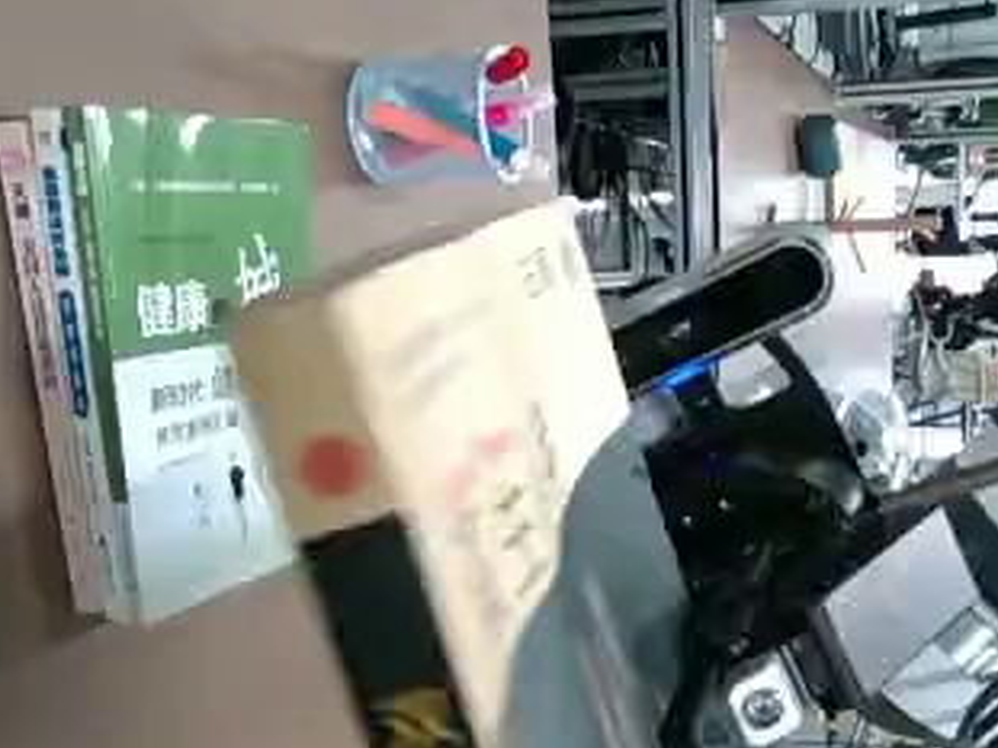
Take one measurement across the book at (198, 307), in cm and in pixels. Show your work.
Actual size ~ 23.6 cm
Edge pixels: (170, 110), (239, 583)
Apparent size = sqrt((239 - 170)**2 + (583 - 110)**2) = 478 px
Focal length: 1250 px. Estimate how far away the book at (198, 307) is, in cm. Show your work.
Distance = focal length * actual size / apparent size = 1250 * 23.6 / 478 = 61.7 cm
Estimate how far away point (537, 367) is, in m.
0.180
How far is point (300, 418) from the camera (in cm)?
11.8
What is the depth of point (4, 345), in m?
0.553
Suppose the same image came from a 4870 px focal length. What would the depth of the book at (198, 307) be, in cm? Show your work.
Distance = focal length * actual size / apparent size = 4870 * 23.6 / 478 = 240.4 cm
